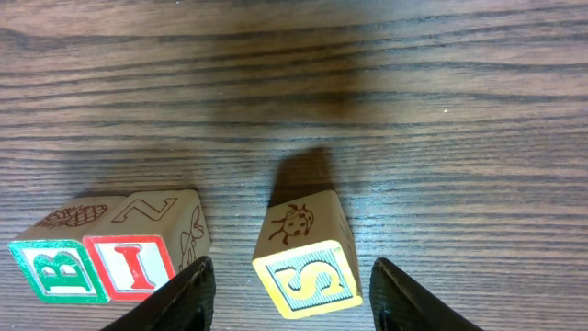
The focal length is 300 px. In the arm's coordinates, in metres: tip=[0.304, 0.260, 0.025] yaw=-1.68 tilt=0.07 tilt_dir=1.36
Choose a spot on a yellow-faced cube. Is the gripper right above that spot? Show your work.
Yellow-faced cube: pixel (305, 256)
Going straight down, the gripper lands at: (290, 271)
Error right in the image ≈ 0.004 m
Error up in the image ≈ 0.007 m
Image right, in the arm's axes = (cos(yaw), sin(yaw)) = (cos(-1.68), sin(-1.68)) = (-0.109, -0.994)
Image up, in the arm's axes = (-sin(yaw), cos(yaw)) = (0.994, -0.109)
Move = error right × image right + error up × image up = 0.004 × (-0.109, -0.994) + 0.007 × (0.994, -0.109) = (0.007, -0.005) m
New position = tip + move = (0.304, 0.260) + (0.007, -0.005) = (0.311, 0.255) m
Distance to move = √(0.007² + (-0.005)²) = 0.009 m
Lined up (within 0.02 m)? 0.009 < 0.02, so yes
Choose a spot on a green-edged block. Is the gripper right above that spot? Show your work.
Green-edged block: pixel (53, 261)
Going straight down, the gripper lands at: (290, 271)
Error right in the image ≈ -0.085 m
Error up in the image ≈ -0.004 m
Image right, in the arm's axes = (cos(yaw), sin(yaw)) = (cos(-1.68), sin(-1.68)) = (-0.109, -0.994)
Image up, in the arm's axes = (-sin(yaw), cos(yaw)) = (0.994, -0.109)
Move = error right × image right + error up × image up = -0.085 × (-0.109, -0.994) + (-0.004) × (0.994, -0.109) = (0.005, 0.085) m
New position = tip + move = (0.304, 0.260) + (0.005, 0.085) = (0.309, 0.345) m
Distance to move = √(0.005² + 0.085²) = 0.085 m
Lined up (within 0.02 m)? 0.085 ≥ 0.02, so no
